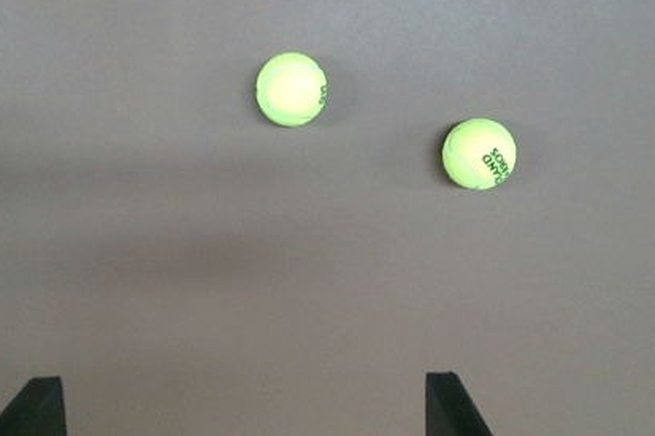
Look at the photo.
> Give your best guess for how wide the yellow-green tennis ball located at (291,91) is. Use a full sentence.
To fit around the yellow-green tennis ball located at (291,91), the fingers should spread 6.5 centimetres.
